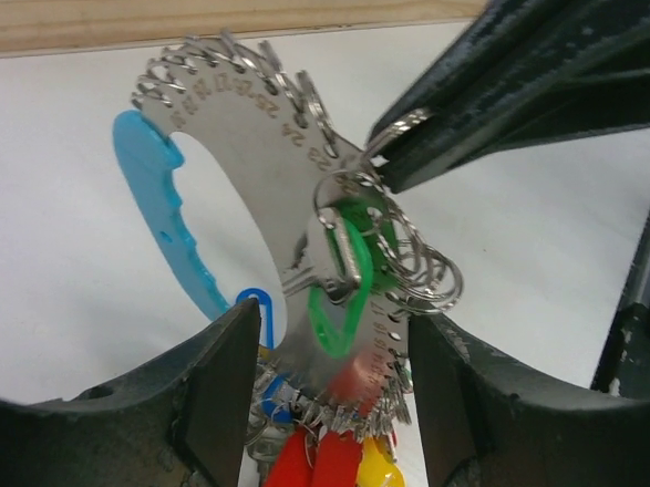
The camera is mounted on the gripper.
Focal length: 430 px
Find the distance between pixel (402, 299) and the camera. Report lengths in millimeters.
~115 millimetres
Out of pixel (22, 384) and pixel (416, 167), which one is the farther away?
Pixel (22, 384)
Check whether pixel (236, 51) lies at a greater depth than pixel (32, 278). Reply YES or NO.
NO
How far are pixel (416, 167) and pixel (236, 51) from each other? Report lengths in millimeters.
~50 millimetres
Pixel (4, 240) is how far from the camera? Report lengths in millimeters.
~254 millimetres
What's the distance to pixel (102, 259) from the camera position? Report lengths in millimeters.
~259 millimetres
